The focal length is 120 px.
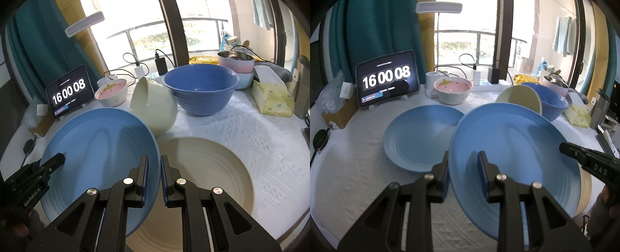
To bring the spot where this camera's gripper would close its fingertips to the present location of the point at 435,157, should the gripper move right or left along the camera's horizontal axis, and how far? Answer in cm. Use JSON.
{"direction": "left", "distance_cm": 5.4}

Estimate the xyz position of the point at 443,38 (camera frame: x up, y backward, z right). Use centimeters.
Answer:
(138.7, -152.5, -33.5)

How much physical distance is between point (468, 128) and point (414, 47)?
0.42m

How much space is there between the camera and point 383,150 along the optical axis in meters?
0.21

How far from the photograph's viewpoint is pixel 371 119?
28.9 centimetres

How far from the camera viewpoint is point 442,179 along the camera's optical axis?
0.261ft

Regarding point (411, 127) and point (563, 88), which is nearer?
point (411, 127)

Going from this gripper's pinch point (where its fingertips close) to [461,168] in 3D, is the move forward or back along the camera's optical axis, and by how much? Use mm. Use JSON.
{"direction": "back", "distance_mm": 22}

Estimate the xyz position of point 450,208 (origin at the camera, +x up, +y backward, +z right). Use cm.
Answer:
(-12.5, -14.4, -2.1)

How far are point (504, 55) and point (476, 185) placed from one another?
2.085 ft

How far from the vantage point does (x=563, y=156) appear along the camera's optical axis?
0.14 meters

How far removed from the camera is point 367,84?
0.31 meters

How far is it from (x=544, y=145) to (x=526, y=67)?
7.776 feet

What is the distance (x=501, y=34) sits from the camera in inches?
17.85

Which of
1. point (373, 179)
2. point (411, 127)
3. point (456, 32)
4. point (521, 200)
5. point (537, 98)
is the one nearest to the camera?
point (521, 200)

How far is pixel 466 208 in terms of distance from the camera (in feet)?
0.26

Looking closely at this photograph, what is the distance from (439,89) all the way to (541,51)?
2523 mm

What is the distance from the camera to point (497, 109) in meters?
0.18

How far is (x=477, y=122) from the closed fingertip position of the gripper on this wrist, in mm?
48

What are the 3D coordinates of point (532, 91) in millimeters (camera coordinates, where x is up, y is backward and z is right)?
(71, -214, 146)

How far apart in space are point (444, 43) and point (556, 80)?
5.946ft

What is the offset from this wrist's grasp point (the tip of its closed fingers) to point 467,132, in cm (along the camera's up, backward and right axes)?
(2.5, -0.9, 0.4)

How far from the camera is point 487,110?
0.558 feet

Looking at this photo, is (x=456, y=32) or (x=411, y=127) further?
(x=456, y=32)

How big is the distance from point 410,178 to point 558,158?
0.820 ft

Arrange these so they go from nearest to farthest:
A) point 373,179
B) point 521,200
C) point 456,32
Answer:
point 521,200, point 373,179, point 456,32
